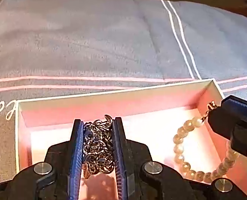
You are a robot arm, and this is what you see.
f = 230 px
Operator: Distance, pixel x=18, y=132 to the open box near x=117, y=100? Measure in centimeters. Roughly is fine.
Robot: 10
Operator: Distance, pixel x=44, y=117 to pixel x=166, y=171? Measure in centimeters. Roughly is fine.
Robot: 16
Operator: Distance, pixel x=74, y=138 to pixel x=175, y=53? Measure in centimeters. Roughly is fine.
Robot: 25
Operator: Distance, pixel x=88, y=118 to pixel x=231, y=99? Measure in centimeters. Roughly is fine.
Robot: 14
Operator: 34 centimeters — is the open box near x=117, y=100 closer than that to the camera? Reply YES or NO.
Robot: YES
